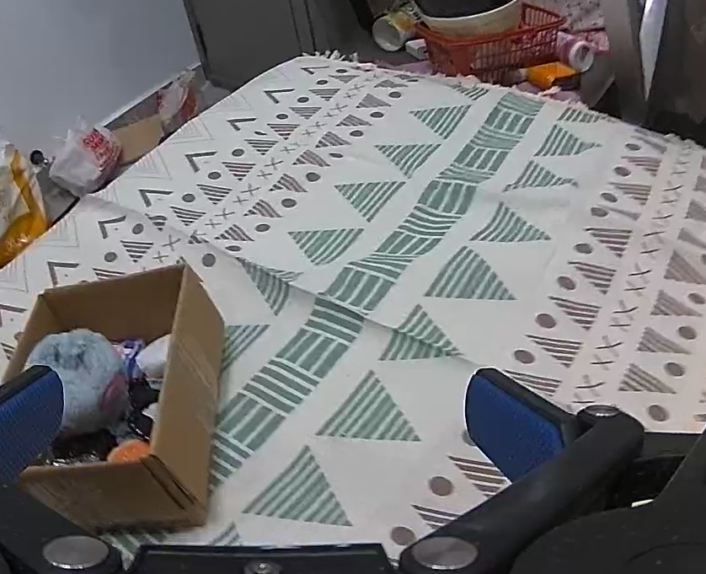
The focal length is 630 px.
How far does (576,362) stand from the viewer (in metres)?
0.480

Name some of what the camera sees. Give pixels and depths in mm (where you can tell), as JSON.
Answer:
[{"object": "orange round toy", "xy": [128, 453]}, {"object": "patterned bedspread", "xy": [413, 204], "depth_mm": 647}, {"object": "fluffy blue-grey plush", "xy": [84, 381], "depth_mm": 447}, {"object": "brown cardboard box", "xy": [198, 356], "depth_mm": 467}]

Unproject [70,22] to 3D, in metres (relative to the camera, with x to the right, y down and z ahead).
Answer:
(-0.745, -0.703, 1.450)

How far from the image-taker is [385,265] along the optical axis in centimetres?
57.1

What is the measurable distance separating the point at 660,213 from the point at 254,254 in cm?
41.7

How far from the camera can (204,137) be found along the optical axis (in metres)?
0.804

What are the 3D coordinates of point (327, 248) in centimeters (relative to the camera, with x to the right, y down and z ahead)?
(-2.5, -3.8, 62.3)

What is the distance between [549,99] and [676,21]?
437 millimetres

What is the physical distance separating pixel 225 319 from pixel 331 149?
0.877 ft

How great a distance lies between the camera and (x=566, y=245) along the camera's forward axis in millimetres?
561

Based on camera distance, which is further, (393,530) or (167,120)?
(167,120)

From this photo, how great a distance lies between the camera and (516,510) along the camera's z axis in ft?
0.228

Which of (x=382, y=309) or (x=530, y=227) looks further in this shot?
(x=530, y=227)

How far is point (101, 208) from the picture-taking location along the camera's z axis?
0.725 m

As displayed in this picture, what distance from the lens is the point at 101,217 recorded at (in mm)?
714

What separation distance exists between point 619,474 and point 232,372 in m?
0.466

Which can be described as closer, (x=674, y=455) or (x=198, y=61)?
(x=674, y=455)

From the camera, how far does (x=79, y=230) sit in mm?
703
